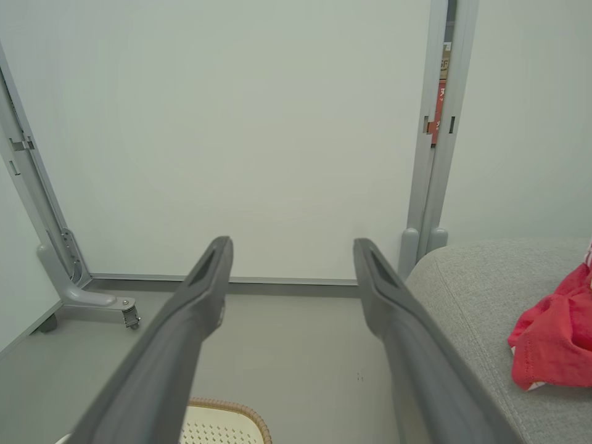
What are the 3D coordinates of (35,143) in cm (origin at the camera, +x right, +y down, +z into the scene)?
(-67.9, -20.4, 73.9)

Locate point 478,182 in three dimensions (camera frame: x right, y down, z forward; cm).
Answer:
(41.2, -8.9, 69.4)

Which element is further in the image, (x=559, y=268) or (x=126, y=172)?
(x=126, y=172)

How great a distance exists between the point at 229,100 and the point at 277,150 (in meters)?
0.153

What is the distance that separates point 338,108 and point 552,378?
565 mm

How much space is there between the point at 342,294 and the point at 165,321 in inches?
33.37

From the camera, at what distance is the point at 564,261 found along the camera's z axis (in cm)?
39.0

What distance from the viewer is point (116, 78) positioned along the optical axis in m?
0.659

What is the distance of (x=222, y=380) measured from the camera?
2.130ft

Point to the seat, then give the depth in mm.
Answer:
(480, 295), 371 mm

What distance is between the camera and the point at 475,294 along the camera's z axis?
37.6 centimetres

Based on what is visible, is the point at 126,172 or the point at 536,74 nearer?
the point at 536,74

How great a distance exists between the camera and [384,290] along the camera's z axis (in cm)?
8.4

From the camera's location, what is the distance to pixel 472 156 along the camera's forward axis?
26.48 inches

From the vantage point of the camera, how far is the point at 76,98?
685 mm

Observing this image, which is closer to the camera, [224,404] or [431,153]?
[224,404]

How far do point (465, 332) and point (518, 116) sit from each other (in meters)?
0.521

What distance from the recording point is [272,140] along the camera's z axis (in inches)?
27.30
